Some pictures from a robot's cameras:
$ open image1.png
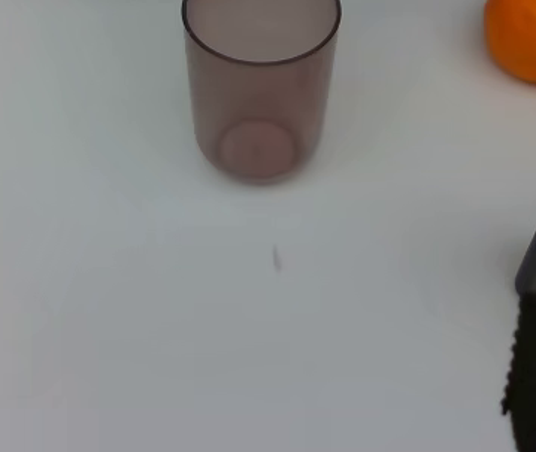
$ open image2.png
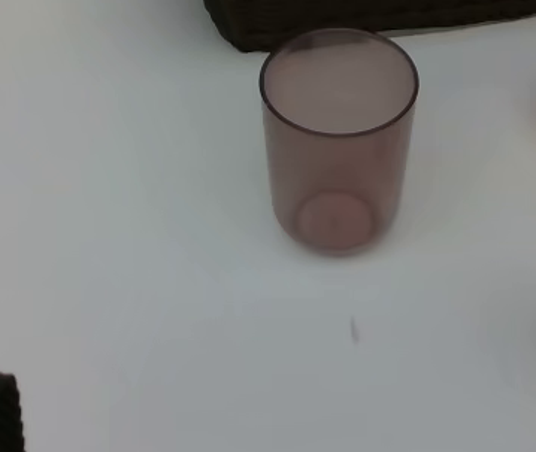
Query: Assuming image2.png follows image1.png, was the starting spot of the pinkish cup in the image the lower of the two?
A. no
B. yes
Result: A
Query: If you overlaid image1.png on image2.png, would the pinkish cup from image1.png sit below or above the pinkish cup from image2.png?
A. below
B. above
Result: B
